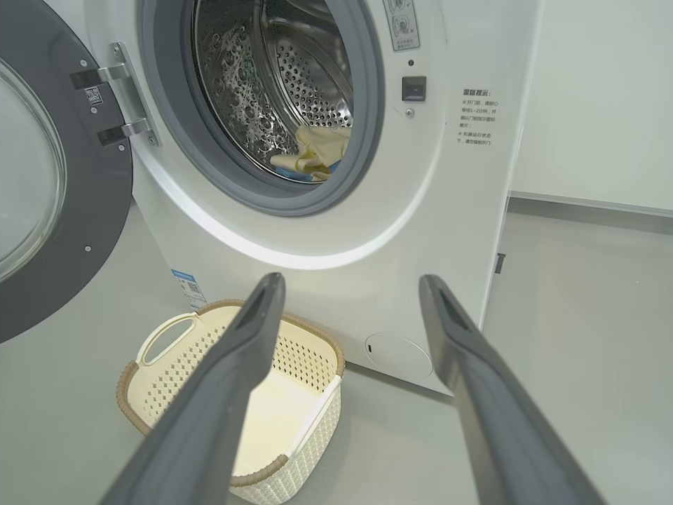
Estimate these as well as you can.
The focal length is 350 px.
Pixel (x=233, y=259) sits 20.6 in from the camera.
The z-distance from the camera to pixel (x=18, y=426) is 21.5 in.
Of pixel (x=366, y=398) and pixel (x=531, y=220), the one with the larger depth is pixel (x=531, y=220).
